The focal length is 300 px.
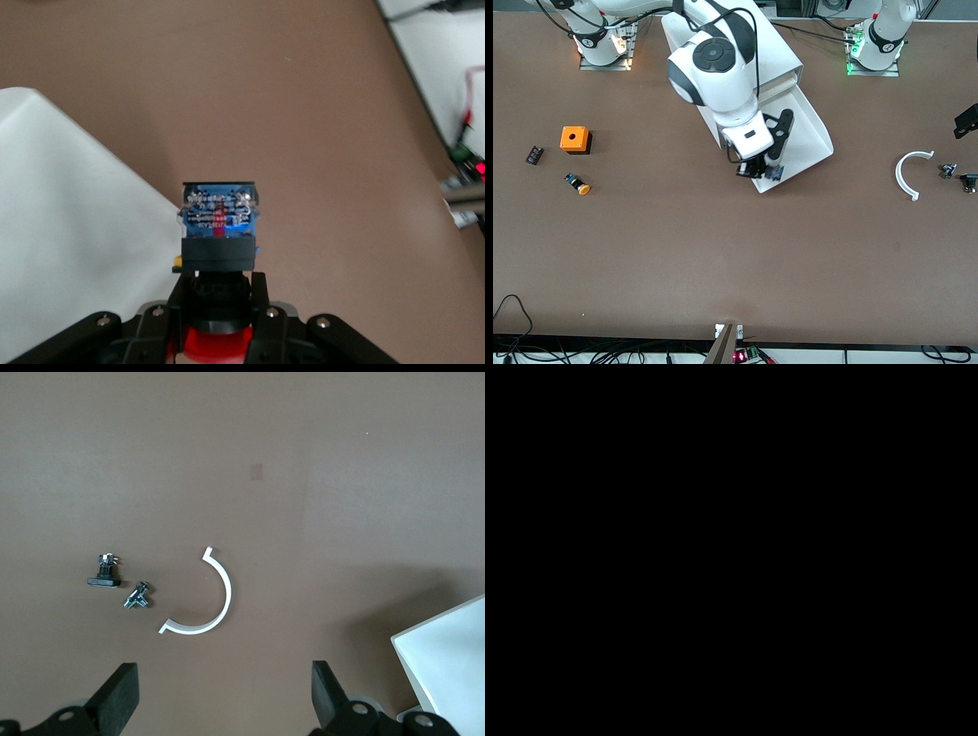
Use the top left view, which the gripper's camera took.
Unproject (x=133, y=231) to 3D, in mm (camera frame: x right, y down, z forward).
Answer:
(-110, 50, 299)

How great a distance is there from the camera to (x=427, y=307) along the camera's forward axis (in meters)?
0.454

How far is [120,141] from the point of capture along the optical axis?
1.495 ft

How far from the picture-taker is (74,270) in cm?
28.7

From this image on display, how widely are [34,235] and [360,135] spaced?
1.539 ft

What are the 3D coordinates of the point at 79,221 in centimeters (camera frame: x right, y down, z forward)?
(-16.4, 4.0, 29.6)

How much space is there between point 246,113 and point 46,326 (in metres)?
0.373

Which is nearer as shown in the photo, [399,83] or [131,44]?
[131,44]

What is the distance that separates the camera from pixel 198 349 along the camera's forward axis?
125mm

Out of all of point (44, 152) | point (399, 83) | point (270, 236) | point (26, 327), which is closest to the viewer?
point (26, 327)

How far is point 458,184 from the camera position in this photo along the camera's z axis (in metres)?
0.490

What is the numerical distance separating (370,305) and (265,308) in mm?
401

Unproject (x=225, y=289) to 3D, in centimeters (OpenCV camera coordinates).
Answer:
(-0.7, 4.7, 13.0)

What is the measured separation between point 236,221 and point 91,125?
40.9cm

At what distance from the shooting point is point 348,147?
19.23 inches

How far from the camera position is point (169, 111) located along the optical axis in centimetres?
47.1

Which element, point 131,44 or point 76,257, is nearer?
point 76,257

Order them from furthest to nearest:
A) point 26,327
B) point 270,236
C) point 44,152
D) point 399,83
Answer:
point 399,83
point 270,236
point 44,152
point 26,327

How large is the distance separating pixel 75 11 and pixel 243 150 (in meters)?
0.362

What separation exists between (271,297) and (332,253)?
11.7 centimetres

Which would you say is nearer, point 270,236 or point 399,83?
point 270,236

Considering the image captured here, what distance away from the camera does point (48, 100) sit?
0.457 metres

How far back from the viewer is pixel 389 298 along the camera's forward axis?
452mm
